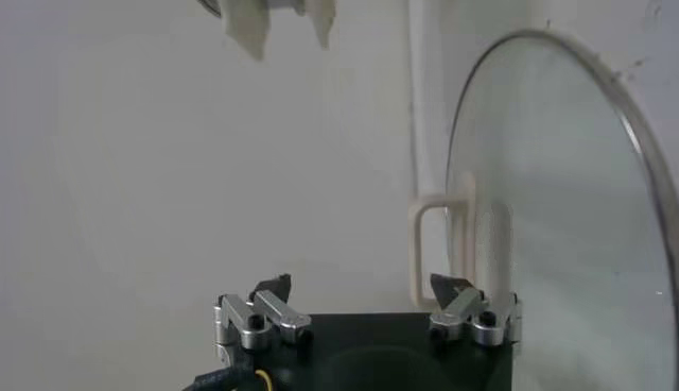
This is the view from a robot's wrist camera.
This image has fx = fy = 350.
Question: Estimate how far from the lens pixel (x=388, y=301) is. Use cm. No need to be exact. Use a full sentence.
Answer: In this image, the depth of pixel (x=388, y=301) is roughly 63 cm.

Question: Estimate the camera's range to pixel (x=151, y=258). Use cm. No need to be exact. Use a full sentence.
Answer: Pixel (x=151, y=258) appears at a camera distance of 64 cm.

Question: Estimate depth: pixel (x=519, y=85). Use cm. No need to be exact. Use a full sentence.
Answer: Looking through the camera, pixel (x=519, y=85) is about 21 cm away.

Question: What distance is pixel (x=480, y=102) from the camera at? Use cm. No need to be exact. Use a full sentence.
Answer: In camera coordinates, pixel (x=480, y=102) has a depth of 28 cm.

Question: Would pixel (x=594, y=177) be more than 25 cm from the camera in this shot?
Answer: No.

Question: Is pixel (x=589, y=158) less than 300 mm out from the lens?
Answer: Yes.

